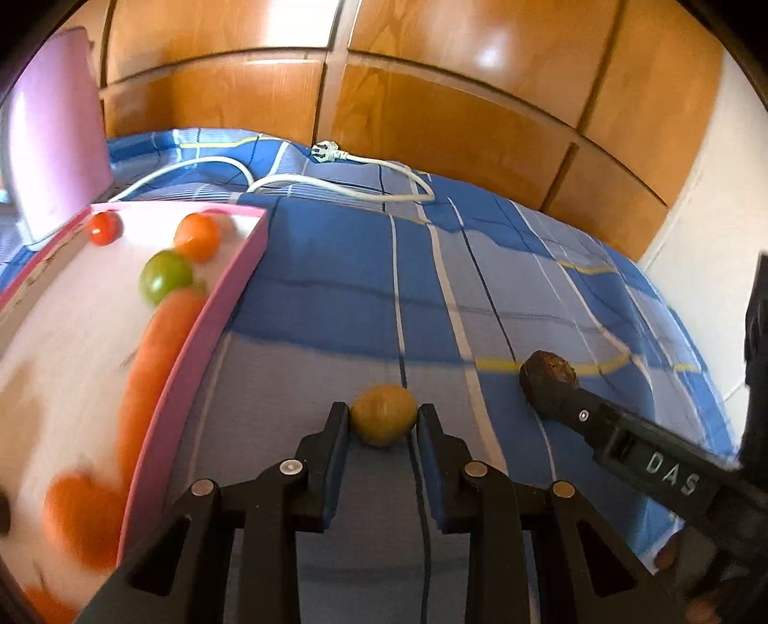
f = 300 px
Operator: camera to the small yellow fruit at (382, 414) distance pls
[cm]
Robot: 11.0 cm.
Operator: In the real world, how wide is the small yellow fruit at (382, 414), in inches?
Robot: 1.1 in.
